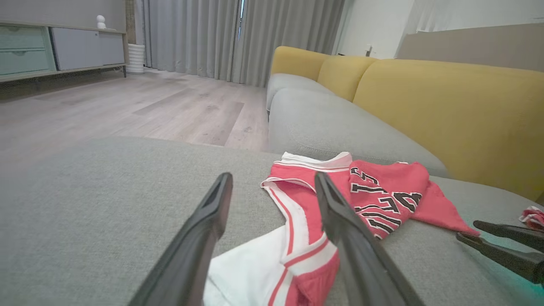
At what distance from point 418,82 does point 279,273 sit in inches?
44.59

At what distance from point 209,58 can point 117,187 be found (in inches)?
140.81

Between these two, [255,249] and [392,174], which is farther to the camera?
[392,174]

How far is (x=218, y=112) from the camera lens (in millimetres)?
1833

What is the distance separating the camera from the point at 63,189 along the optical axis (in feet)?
0.75

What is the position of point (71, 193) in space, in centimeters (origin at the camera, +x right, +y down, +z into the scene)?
(-22.8, 3.5, 22.6)

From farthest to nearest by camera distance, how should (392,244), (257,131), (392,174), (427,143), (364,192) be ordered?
(257,131) > (427,143) > (392,174) > (364,192) > (392,244)

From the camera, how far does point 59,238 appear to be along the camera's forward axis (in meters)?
0.18

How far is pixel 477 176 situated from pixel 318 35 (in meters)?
3.25

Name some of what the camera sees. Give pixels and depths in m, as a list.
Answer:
- low cabinet (63, 46): 1.531 m
- yellow backrest (446, 106): 0.778 m

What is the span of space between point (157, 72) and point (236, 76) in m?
1.20

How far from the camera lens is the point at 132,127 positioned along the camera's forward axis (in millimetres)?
1267

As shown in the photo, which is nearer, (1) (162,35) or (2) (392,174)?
(2) (392,174)

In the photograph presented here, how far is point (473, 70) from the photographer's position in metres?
0.73

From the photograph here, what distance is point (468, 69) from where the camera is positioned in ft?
2.47

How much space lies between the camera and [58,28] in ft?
4.75

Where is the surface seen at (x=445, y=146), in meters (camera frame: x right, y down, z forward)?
(0.640, -0.059, 0.749)

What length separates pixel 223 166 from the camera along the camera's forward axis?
332 millimetres
